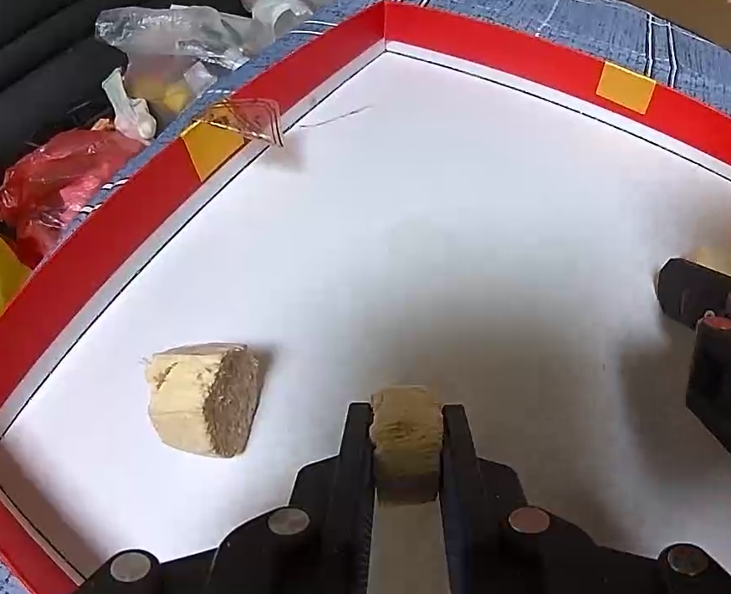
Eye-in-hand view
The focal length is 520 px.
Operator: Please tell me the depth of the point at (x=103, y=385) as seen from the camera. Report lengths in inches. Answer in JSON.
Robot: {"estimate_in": 5.4}
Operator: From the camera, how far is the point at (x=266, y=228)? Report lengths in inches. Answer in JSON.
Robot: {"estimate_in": 6.8}
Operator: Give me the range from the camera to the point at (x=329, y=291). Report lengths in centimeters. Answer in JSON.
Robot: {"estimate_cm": 15.6}
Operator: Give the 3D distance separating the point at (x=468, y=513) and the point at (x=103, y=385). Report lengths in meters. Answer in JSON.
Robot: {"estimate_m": 0.112}
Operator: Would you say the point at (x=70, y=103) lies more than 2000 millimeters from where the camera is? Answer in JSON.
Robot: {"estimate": false}
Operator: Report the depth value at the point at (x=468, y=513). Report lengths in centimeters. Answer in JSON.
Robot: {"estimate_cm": 8.1}
